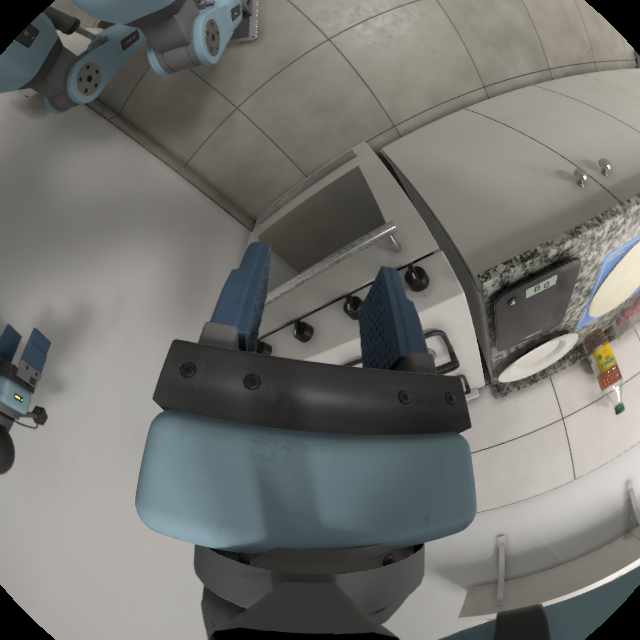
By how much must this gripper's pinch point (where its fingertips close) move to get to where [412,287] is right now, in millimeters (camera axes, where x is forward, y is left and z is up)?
(236, -143, 30)

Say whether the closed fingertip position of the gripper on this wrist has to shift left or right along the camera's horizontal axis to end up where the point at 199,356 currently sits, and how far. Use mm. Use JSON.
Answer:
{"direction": "left", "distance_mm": 33}

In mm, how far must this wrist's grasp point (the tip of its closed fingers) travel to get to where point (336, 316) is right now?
332

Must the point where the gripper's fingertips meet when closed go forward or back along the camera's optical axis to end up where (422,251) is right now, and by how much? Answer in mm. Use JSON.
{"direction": "forward", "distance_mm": 263}

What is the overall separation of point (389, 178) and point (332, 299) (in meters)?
0.367

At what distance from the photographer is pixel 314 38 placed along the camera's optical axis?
479 mm

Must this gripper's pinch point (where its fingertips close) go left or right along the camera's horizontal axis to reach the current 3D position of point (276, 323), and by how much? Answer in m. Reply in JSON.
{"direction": "left", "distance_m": 0.098}

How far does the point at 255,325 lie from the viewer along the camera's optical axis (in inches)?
3.96

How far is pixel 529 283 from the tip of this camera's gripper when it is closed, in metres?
0.314

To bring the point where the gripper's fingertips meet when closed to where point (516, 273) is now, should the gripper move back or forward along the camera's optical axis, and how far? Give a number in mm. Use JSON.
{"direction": "forward", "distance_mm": 135}

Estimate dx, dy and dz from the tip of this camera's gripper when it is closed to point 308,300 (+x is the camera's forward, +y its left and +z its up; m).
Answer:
(0.394, 0.024, 0.021)

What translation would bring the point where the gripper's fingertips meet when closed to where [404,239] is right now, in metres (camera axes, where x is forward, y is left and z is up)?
(0.301, -0.157, 0.130)

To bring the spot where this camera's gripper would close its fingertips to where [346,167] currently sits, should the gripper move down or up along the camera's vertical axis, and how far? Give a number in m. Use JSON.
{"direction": "up", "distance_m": 0.500}

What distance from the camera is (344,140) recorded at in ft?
2.785

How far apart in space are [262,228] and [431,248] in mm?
725

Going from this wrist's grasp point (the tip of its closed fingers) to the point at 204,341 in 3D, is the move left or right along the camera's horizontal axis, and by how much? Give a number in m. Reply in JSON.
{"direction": "left", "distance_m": 0.035}

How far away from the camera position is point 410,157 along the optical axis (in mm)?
615

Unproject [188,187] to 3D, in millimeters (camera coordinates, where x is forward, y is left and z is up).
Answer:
(867, 565, 569)

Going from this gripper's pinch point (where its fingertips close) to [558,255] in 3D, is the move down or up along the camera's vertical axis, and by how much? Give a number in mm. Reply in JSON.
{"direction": "up", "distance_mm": 71}

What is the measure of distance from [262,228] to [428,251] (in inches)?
28.41
